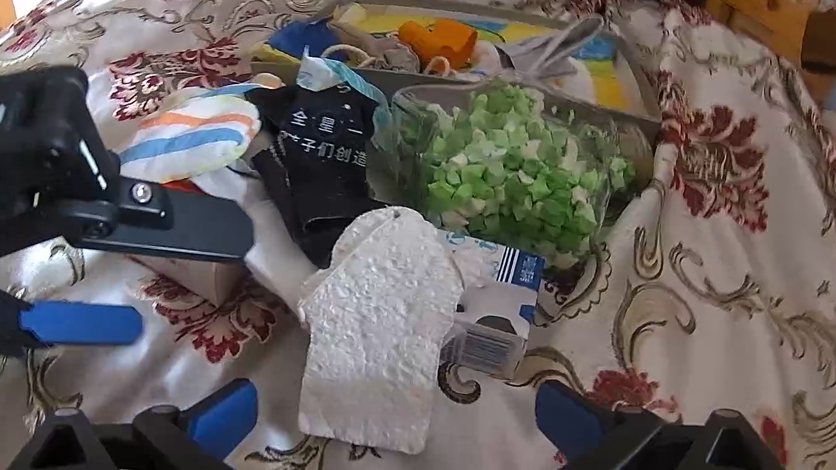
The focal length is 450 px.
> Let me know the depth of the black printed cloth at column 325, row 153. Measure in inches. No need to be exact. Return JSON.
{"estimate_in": 9}
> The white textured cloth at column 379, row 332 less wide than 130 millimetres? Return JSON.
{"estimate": true}
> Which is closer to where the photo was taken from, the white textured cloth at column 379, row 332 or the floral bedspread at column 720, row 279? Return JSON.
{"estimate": "white textured cloth"}
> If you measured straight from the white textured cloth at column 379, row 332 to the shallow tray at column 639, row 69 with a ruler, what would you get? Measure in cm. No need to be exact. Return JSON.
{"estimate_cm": 40}
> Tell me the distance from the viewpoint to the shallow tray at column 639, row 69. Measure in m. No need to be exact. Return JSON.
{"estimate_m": 0.37}
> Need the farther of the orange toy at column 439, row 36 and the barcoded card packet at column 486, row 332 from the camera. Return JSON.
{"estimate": "orange toy"}
